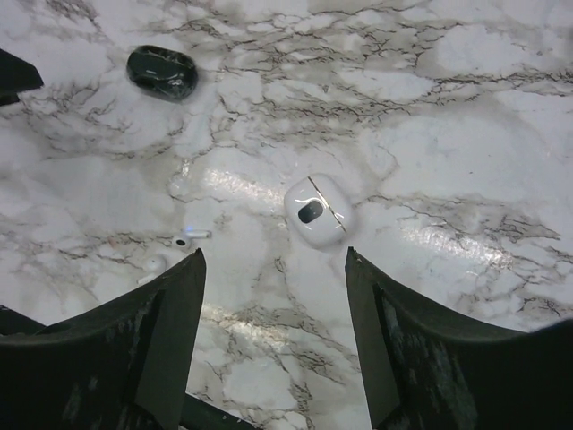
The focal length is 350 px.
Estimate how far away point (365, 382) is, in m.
0.119
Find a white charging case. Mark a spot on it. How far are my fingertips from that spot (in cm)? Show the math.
Where the fingertips would meet: at (274, 263), depth ~ 14.9 cm
White charging case: at (319, 210), depth ~ 25.8 cm
Ahead = object depth - fingertip depth = 25.8 - 14.9 = 10.9 cm
Right of the fingertips ~ 2.8 cm
Down from the fingertips ~ -2.4 cm
Total distance = sqrt(ahead**2 + right**2 + down**2) = sqrt(10.9**2 + 2.8**2 + (-2.4)**2) = 11.5 cm
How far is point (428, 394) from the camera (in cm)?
6.5
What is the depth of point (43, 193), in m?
0.334
